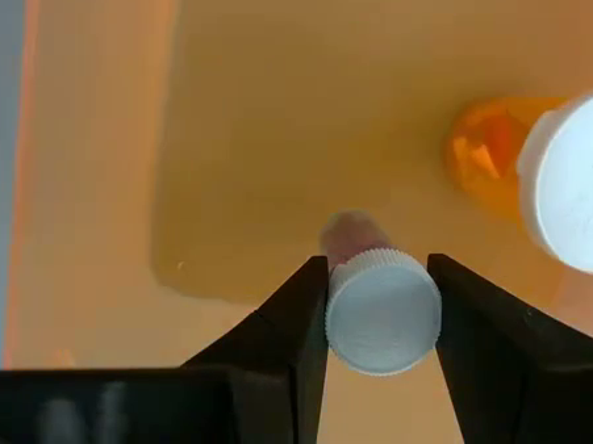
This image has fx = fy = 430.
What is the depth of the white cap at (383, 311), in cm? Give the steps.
True size ~ 2.8 cm
Edge pixels: (378, 375), (389, 248)
Size in pixels = sqrt((389 - 378)**2 + (375 - 248)**2) = 127 px
Distance from the camera = focal length * true size / size in pixels = 430 * 2.8 / 127 = 9.5 cm
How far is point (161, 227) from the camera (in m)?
0.153
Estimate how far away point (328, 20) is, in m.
0.145
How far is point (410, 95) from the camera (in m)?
0.154
